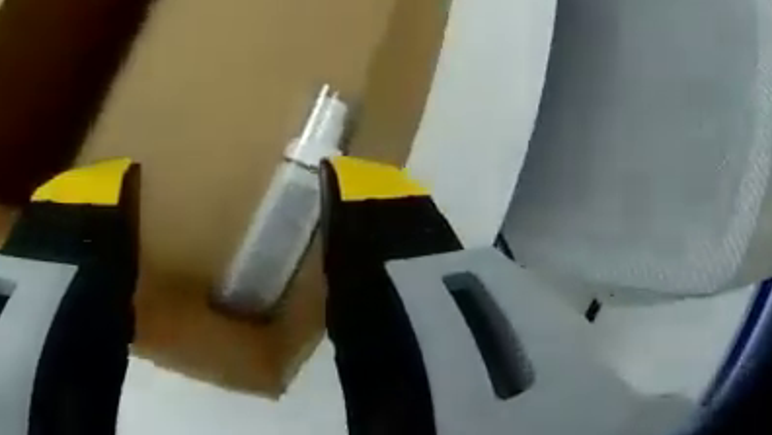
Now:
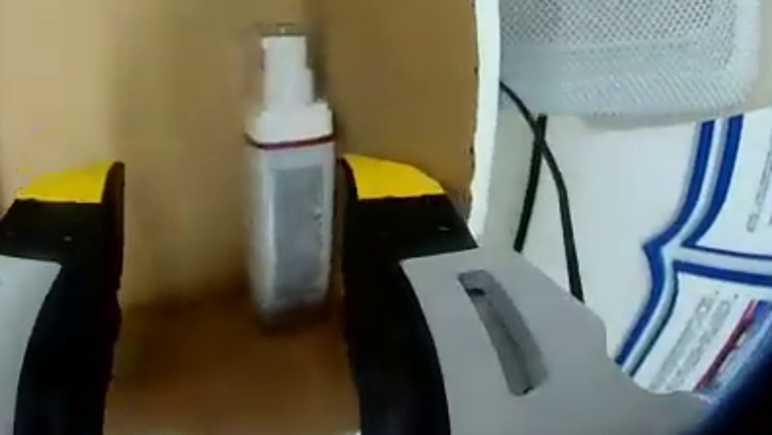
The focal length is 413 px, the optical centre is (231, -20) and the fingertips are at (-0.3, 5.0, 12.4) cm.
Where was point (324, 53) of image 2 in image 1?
[358, 119]
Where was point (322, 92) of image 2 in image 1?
[344, 143]
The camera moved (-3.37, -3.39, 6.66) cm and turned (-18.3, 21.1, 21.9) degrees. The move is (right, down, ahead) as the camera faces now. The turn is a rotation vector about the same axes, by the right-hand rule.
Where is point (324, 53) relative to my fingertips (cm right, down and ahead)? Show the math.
Match in image 1: (358, 119)
Lens distortion: too large to triangulate
Depth ~ 14.1 cm
Right of the camera ~ 3.3 cm
Down from the camera ~ 2.6 cm
From the fingertips = (right, down, depth) - fingertips = (3.3, 2.6, 14.1) - (-0.3, 5.0, 12.4) = (3.6, -2.4, 1.7) cm
Between the fingers? no
